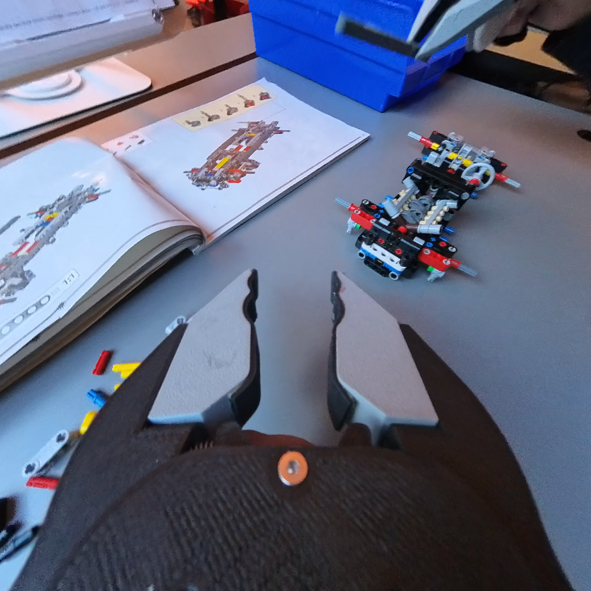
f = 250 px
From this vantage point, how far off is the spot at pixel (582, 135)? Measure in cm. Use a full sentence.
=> The camera is separated from the spot at pixel (582, 135) by 35.8 centimeters.
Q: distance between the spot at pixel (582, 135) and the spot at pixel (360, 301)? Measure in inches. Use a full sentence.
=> As the crow flies, the spot at pixel (582, 135) to the spot at pixel (360, 301) is 20.4 inches.
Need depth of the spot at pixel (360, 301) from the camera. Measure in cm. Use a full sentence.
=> The spot at pixel (360, 301) sits 10.5 centimeters from the camera.
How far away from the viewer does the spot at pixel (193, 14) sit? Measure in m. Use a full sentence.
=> Along the camera's viewing axis, the spot at pixel (193, 14) is 2.259 meters out.
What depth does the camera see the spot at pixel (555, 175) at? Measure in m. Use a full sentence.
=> The range from the camera to the spot at pixel (555, 175) is 0.304 meters.
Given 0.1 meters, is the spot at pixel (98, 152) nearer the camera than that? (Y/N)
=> N
